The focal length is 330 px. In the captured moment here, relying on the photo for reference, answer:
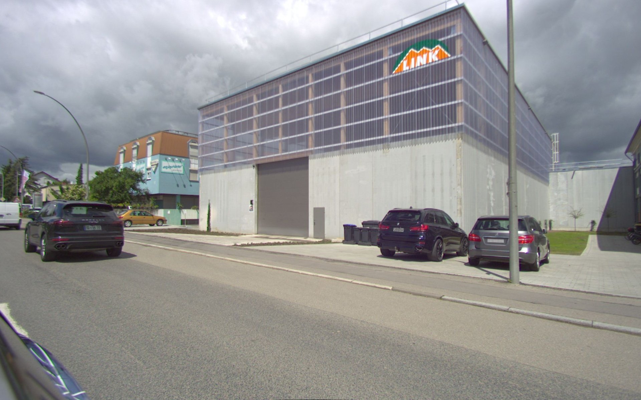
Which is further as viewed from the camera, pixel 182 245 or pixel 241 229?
pixel 241 229

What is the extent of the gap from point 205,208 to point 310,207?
14.2 meters

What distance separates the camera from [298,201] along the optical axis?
25.7m

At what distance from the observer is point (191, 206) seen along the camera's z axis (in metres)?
47.7

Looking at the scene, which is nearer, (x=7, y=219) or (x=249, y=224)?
(x=7, y=219)

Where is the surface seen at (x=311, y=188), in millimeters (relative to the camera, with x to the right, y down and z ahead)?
(-276, -764, 24495)

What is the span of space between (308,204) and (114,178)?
2714 cm

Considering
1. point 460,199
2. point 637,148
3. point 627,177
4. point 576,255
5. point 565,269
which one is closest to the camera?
point 565,269

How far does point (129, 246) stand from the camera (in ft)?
30.8

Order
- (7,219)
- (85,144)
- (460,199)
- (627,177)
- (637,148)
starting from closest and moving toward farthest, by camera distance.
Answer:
(460,199) < (7,219) < (85,144) < (637,148) < (627,177)

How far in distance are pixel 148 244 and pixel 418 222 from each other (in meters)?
11.2

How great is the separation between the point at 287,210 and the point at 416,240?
17108 millimetres

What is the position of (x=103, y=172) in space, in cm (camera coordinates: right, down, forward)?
(-2429, -294, 3819)

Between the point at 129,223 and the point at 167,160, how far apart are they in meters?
35.8

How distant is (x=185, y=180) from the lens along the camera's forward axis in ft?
144

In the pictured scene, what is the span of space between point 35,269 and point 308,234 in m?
18.1

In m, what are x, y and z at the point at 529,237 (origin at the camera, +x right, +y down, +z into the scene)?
(5.66, 0.99, 8.82)

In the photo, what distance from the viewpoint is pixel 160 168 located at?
1628 inches

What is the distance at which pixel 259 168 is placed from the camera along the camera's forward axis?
2891 centimetres

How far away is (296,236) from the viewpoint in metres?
25.8

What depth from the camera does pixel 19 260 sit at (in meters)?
9.16

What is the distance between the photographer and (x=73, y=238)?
8.30m

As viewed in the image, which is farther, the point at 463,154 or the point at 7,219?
the point at 7,219
